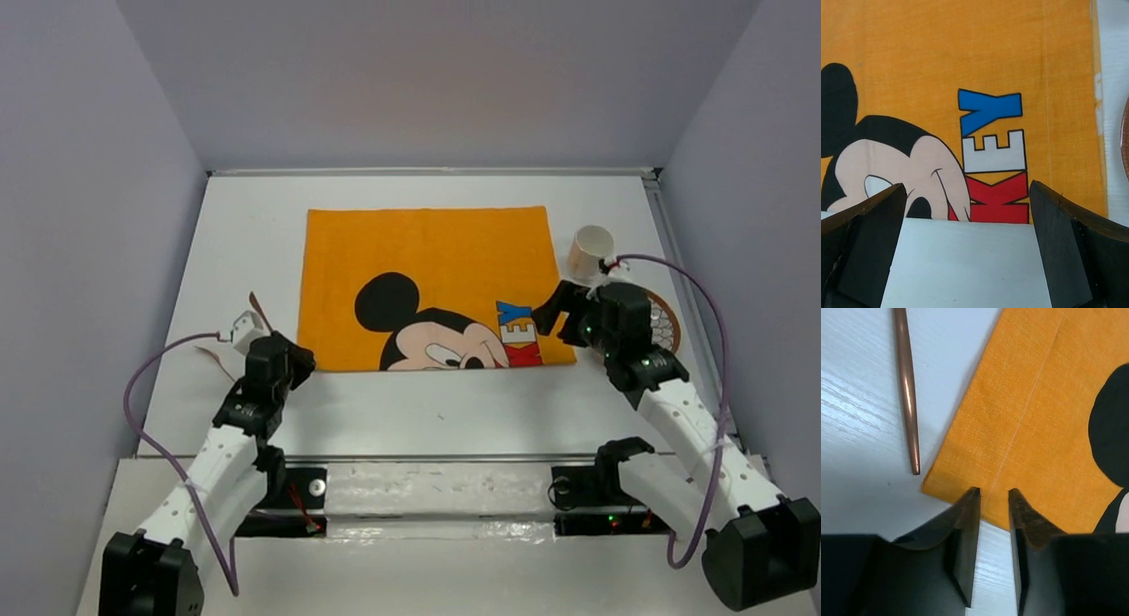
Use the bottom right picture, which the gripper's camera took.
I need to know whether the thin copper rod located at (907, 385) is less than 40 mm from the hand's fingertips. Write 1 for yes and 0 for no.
0
